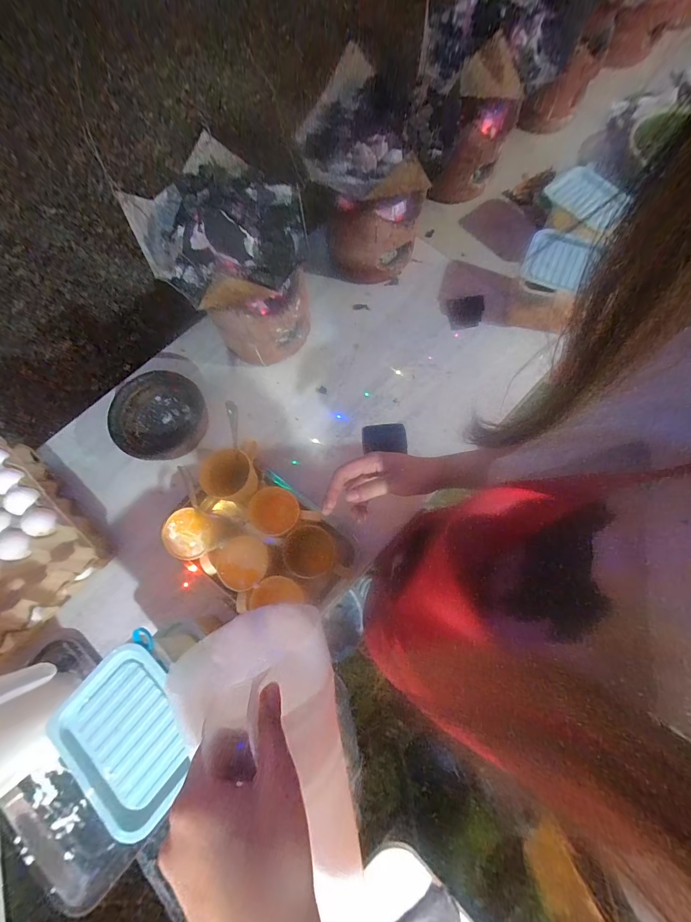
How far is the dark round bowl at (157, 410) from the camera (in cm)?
62.4
